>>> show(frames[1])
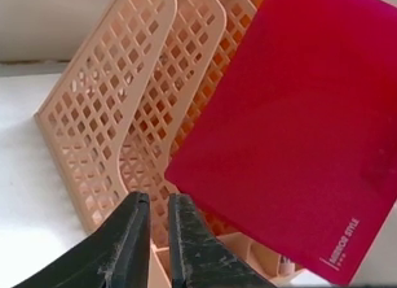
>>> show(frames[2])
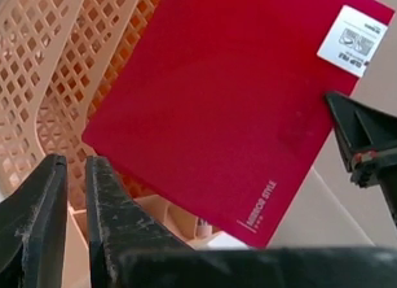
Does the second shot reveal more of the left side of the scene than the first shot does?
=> no
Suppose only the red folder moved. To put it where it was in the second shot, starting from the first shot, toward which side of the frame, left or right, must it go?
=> left
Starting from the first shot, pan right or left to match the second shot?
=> right
